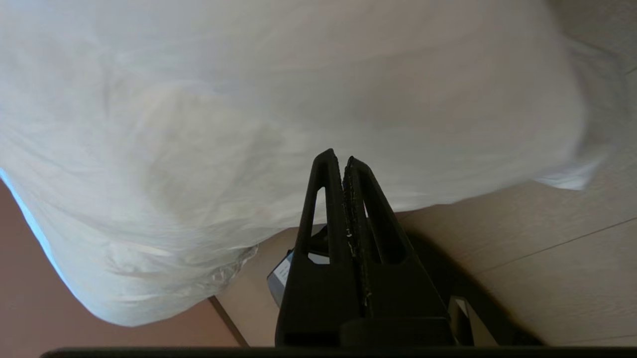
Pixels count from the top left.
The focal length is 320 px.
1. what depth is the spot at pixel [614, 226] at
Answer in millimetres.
approximately 564 mm
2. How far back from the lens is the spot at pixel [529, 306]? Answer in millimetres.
approximately 724 mm
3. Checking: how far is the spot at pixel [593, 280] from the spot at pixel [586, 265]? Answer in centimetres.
approximately 3.5 cm
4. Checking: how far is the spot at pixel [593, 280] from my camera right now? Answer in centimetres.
approximately 62.0 cm
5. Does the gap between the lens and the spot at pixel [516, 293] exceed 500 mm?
yes
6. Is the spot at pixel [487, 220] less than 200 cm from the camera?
yes
